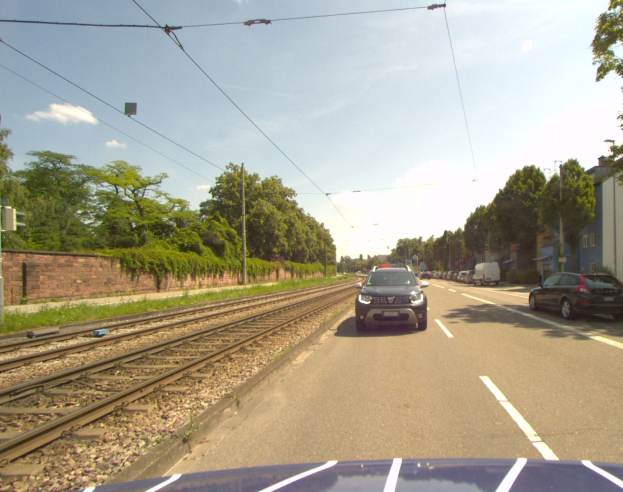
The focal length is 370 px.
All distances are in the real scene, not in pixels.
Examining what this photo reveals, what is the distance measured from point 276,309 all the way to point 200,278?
14163mm

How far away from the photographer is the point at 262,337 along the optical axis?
902 cm

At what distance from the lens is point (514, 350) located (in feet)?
20.7

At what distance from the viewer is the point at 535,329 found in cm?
835

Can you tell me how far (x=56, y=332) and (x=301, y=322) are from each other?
613 centimetres

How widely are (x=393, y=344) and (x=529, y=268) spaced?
42848mm

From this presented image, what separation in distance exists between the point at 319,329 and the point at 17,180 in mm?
30681

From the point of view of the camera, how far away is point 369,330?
8.53 metres

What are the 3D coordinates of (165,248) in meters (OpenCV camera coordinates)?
(-9.27, 0.32, 27.78)

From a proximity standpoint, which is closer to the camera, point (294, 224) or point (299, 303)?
point (299, 303)

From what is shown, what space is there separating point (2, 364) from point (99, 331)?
3583 millimetres

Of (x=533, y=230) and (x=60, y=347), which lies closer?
(x=60, y=347)

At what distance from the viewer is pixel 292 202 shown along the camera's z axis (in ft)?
224

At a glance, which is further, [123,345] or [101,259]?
[101,259]

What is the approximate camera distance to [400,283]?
407 inches

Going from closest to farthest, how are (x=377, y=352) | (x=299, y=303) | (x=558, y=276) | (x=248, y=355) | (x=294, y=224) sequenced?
(x=377, y=352)
(x=248, y=355)
(x=299, y=303)
(x=558, y=276)
(x=294, y=224)

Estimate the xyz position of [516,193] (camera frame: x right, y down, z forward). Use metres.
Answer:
(22.46, -5.91, 36.77)

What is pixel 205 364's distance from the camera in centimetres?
655

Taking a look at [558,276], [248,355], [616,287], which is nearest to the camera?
[248,355]

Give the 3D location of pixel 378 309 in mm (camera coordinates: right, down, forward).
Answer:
(1605, 1468, 8338)

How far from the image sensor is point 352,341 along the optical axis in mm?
8588

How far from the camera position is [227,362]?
7.11 m

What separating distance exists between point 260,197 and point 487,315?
4938 cm
